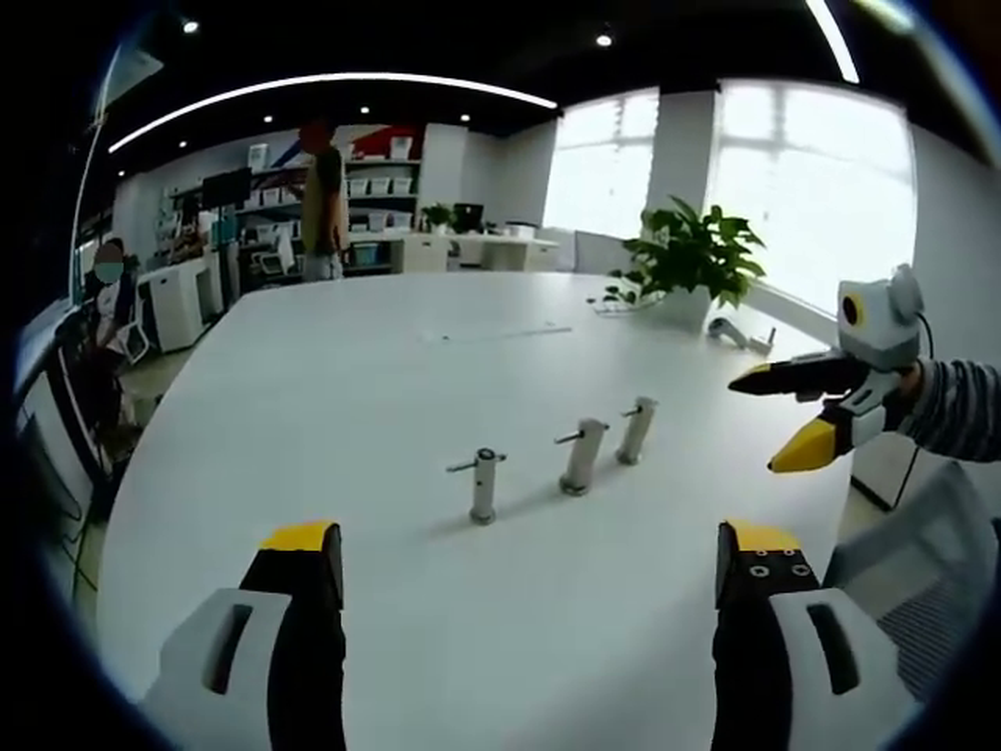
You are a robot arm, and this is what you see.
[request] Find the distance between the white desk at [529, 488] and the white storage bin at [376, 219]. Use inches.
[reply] about 199.7 inches
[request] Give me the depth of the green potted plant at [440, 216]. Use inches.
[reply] about 117.7 inches
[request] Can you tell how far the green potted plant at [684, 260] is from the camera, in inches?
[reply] about 29.2 inches
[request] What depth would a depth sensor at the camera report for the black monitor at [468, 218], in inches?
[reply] about 134.8 inches
